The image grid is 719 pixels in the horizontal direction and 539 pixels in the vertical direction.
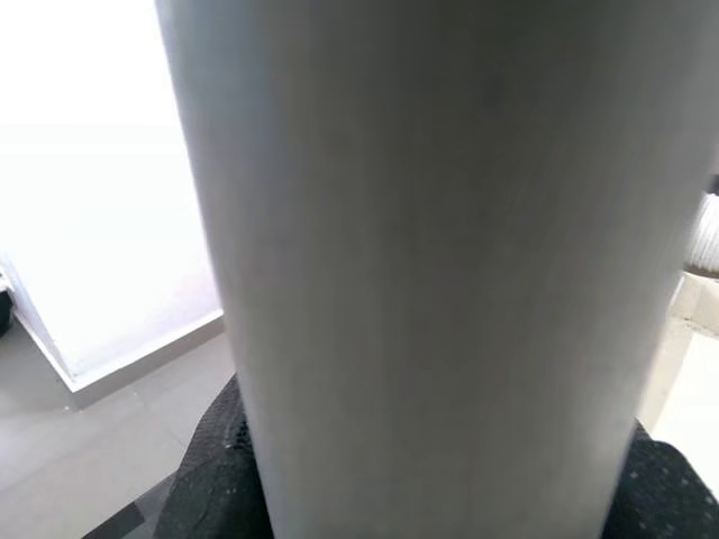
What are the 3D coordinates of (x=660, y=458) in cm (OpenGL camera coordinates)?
(4.4, -2.9, -6.7)

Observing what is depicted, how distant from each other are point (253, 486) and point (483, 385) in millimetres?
36

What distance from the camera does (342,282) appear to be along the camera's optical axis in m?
0.051

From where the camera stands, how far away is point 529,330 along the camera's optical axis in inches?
2.02

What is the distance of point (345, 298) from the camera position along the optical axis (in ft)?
0.170

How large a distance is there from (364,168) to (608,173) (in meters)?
0.025

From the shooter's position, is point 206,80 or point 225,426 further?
point 225,426

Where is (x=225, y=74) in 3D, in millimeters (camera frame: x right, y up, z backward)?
(-14, 20, -48)

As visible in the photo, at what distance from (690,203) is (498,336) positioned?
0.026m

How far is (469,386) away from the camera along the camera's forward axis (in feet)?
0.177

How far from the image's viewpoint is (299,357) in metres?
0.057

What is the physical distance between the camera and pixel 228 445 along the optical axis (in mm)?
68

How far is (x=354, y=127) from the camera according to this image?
4.5 centimetres

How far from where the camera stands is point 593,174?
0.151ft

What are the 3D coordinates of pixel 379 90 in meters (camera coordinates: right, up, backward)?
(0.002, 0.017, -0.044)

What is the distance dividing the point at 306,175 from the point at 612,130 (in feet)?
0.102

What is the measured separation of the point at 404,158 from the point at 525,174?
0.040ft

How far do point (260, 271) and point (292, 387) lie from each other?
0.053 ft

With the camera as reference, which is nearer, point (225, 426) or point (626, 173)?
point (626, 173)

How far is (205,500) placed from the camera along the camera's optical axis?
62 millimetres
